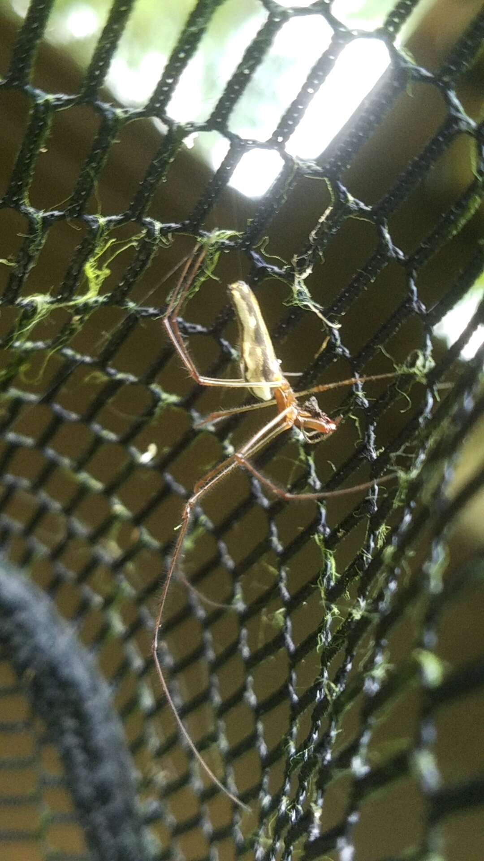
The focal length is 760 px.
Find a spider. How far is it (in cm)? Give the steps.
Position in the image: (286, 419)
Opposite edges: (209, 776), (247, 285)
Size in the image = √((247 - 209)² + (776 - 285)²) = 492 px
Physical size ≈ 3.7 cm
Distance from the camera = focal length × physical size / size in the image = 760 × 3.7 / 492 = 5.7 cm
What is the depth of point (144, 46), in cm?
6.1
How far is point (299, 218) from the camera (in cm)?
5.4
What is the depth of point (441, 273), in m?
0.051
